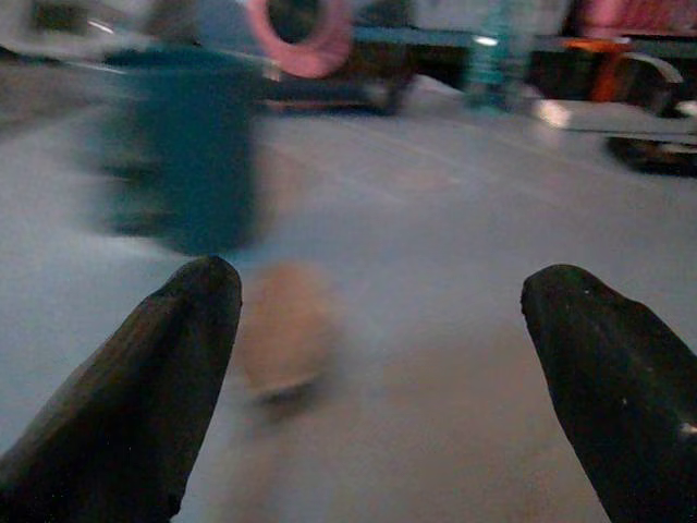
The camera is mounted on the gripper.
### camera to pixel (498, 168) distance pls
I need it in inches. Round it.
About 14 in.

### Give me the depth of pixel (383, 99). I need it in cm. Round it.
Depth: 49 cm.

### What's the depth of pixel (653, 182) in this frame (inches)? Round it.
13 in from the camera.

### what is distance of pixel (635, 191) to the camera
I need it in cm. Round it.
Approximately 32 cm.

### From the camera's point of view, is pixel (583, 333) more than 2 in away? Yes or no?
Yes

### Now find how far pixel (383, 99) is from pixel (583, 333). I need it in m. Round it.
Just about 0.45 m.

